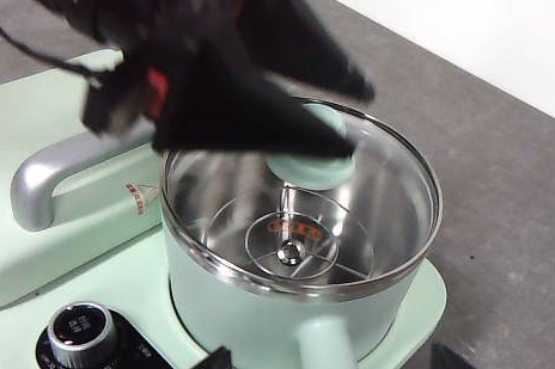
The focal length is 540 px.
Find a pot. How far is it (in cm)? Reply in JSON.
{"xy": [294, 253], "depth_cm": 33.3}
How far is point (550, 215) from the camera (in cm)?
54.8
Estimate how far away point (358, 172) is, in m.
0.36
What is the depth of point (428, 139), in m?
0.60
